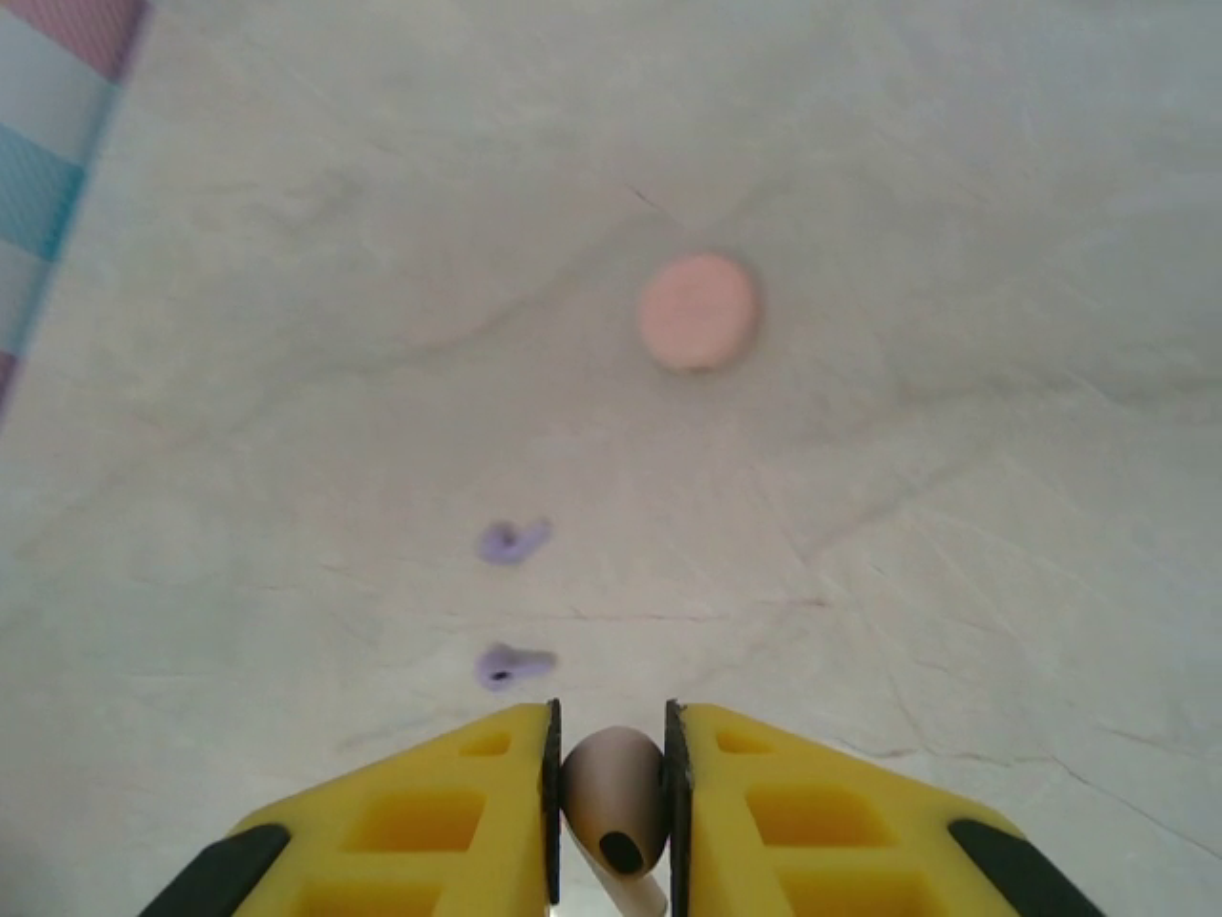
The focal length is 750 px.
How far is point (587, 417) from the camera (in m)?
0.332
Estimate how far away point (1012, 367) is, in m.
0.259
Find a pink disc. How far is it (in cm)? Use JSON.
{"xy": [697, 312], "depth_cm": 29.9}
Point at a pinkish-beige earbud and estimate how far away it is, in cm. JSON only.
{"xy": [613, 793], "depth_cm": 8.2}
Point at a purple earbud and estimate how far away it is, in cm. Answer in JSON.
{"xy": [514, 543], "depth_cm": 33.3}
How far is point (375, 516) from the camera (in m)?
0.374
